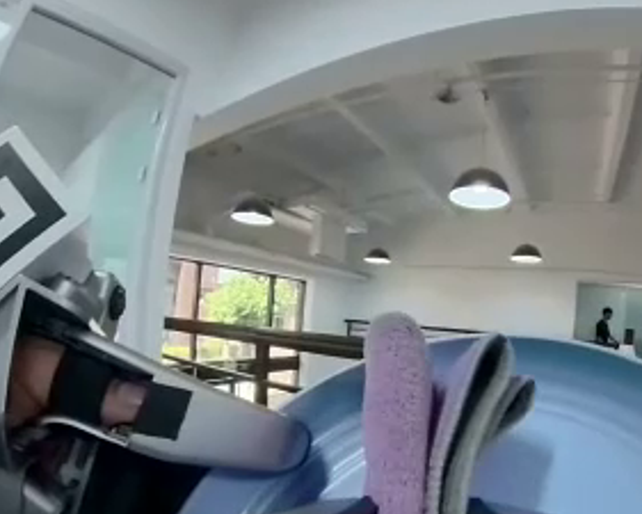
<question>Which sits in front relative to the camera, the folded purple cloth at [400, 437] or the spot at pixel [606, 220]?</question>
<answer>the folded purple cloth at [400, 437]</answer>
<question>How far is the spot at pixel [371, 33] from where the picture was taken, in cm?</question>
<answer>approximately 145.4 centimeters</answer>
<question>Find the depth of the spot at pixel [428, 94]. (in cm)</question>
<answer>approximately 382.4 centimeters</answer>
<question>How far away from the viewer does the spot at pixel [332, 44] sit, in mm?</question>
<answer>approximately 1595 millimeters</answer>
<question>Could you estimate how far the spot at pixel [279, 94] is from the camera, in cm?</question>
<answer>approximately 186.5 centimeters</answer>
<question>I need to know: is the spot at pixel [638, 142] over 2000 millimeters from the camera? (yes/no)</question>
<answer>yes</answer>
